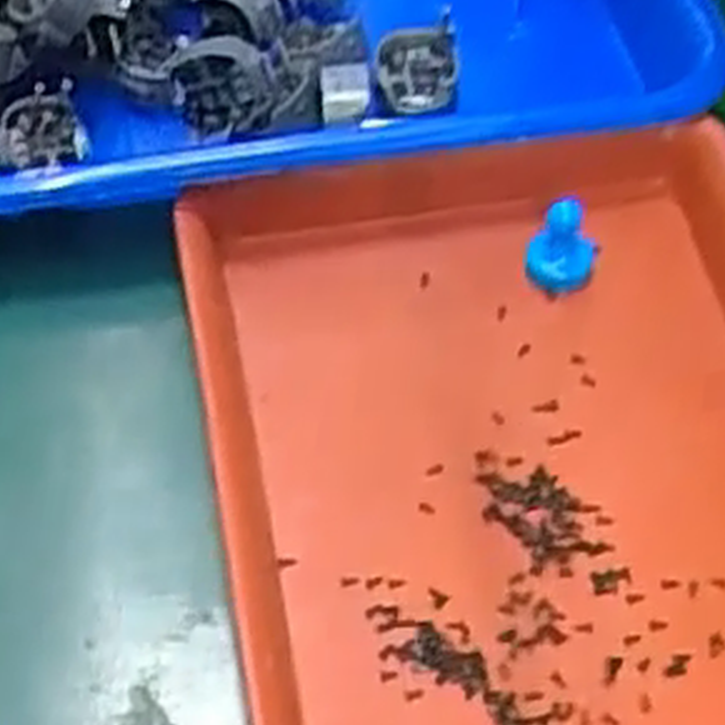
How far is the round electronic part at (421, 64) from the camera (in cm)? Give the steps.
Edge pixels: (444, 11), (444, 111)
True span: about 3.0 cm
Span in pixels = 111 - 11 = 100 px
Focal length: about 1420 px
Distance from the camera = focal length * true span / span in pixels = 1420 * 3.0 / 100 = 42.6 cm
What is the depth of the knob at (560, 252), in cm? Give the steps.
Edge pixels: (562, 197), (562, 294)
True span: about 2.7 cm
Span in pixels = 294 - 197 = 97 px
Distance from the camera = focal length * true span / span in pixels = 1420 * 2.7 / 97 = 39.5 cm
